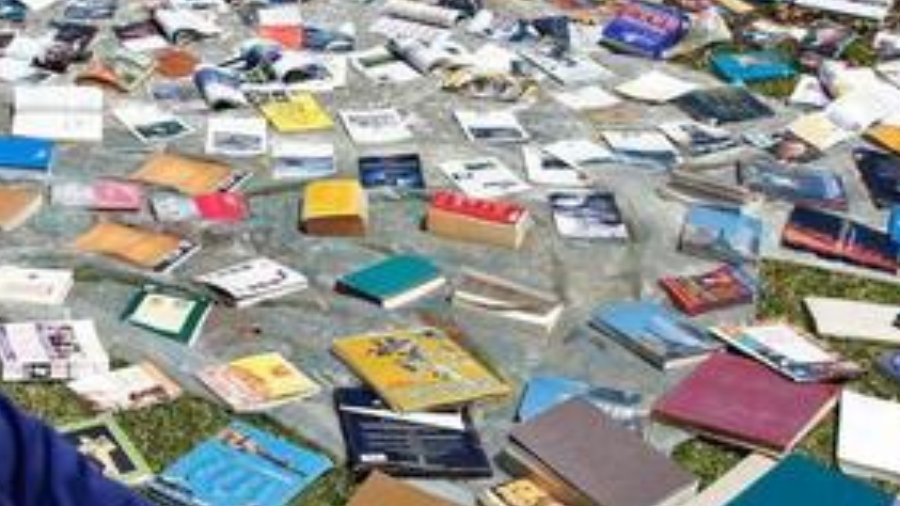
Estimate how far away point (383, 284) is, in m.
5.03
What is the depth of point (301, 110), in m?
5.95
